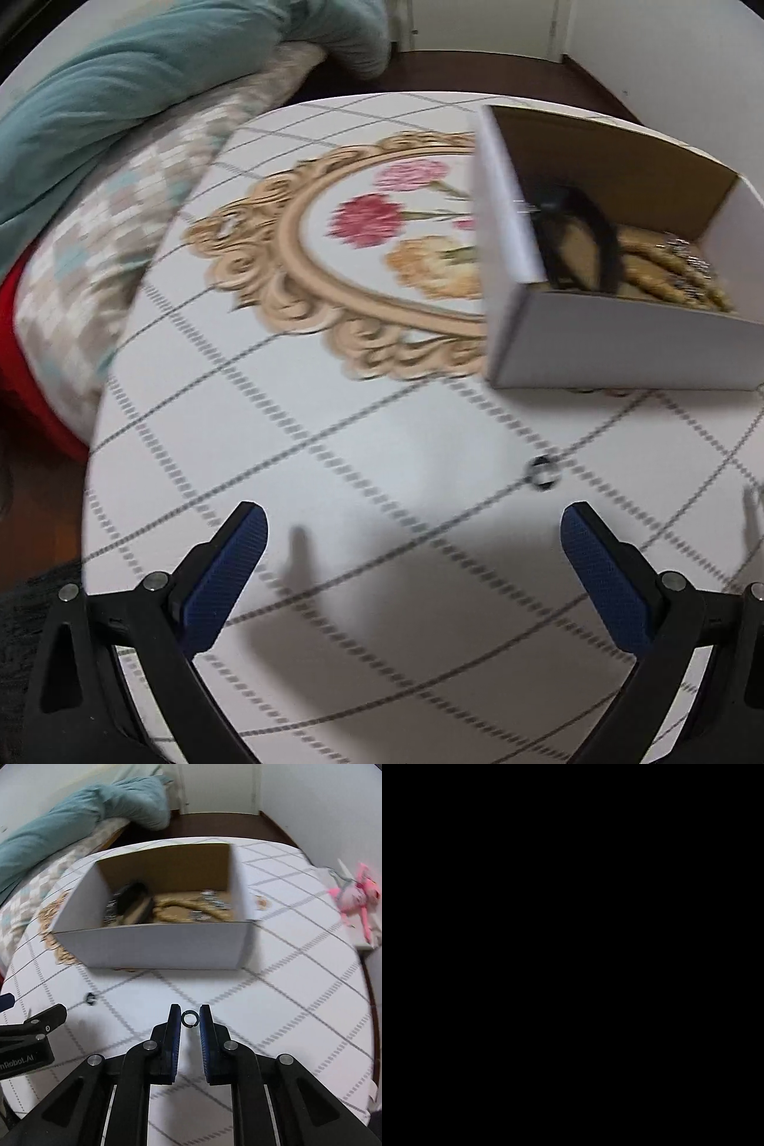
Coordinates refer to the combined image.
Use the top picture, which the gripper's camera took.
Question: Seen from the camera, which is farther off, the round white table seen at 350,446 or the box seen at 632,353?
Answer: The round white table, it's more distant.

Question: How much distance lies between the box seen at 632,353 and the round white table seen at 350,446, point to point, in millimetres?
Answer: roughly 118 millimetres

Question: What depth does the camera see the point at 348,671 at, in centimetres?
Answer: Maybe 11.1 centimetres.

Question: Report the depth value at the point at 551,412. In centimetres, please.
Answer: I'd say 14.2 centimetres.

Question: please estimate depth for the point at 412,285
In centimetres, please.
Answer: Somewhere near 17.5 centimetres.

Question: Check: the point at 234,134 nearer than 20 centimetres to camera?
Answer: No.

